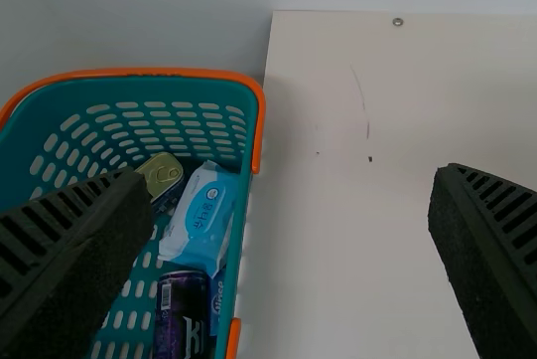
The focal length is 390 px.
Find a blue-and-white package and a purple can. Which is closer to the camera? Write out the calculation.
Blue-and-white package: at (195, 241), depth ≈ 47.9 cm
Purple can: at (182, 313), depth ≈ 43.2 cm
Depths: 43.2 < 47.9
Closer to the camera: purple can
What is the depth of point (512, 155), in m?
0.42
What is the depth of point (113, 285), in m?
0.09
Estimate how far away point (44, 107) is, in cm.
42.1
